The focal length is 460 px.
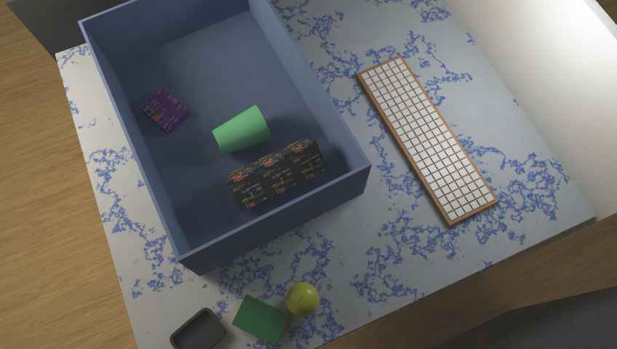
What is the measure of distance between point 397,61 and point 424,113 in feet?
0.513

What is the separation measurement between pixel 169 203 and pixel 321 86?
41.6 cm

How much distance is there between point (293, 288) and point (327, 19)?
71.4cm

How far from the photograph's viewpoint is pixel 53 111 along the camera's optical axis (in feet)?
6.498

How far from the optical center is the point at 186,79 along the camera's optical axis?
115.1cm

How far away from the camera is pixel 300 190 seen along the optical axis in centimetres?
104.0

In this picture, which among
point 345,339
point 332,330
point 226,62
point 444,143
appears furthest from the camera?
point 345,339

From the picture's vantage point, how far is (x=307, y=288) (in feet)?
2.977

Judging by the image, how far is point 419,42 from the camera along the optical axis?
1.188 m

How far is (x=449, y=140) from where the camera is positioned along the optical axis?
1065mm

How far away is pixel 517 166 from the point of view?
1058mm

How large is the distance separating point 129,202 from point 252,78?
16.51 inches

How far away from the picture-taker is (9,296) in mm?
1696

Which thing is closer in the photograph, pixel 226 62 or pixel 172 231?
pixel 172 231

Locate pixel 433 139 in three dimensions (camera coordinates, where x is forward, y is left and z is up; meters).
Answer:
(1.066, -0.290, 0.080)

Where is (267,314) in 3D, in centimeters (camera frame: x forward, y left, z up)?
(91.4, 8.2, -27.9)

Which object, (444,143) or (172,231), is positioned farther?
(444,143)
